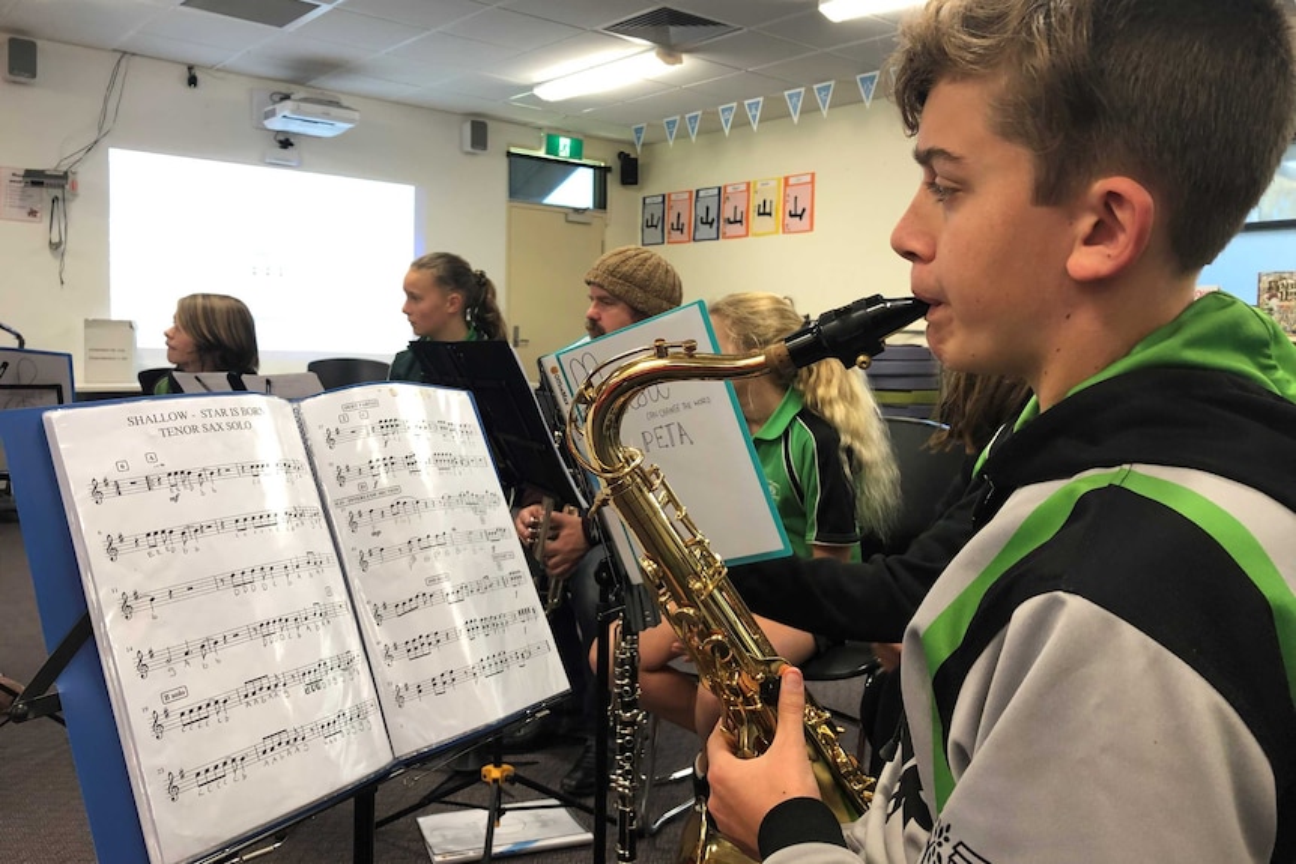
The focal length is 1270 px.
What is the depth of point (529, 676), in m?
1.696
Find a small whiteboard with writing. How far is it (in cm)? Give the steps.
Pixel: (686, 436)
Opposite edges: (611, 334), (773, 556)
Size in pixels = √((773 − 611)² + (556 − 334)²) = 275 px
Actual size ≈ 40.3 cm
Depth = focal length × actual size / size in pixels = 1270 × 40.3 / 275 = 186.1 cm
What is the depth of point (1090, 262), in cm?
116.7
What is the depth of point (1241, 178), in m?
1.165
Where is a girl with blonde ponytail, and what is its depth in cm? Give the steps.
Pixel: (802, 480)
Opposite edges: (705, 732), (829, 362)
Size in pixels = √((829 − 705)² + (732 − 362)²) = 390 px
Actual size ≈ 69.5 cm
Depth = focal length × actual size / size in pixels = 1270 × 69.5 / 390 = 226.3 cm
